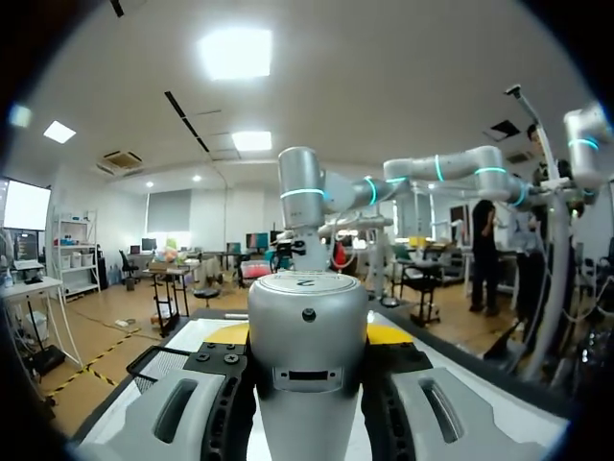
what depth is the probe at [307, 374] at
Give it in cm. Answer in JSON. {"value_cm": 7}
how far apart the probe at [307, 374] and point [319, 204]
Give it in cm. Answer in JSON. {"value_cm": 40}
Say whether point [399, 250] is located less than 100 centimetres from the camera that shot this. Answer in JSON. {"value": false}
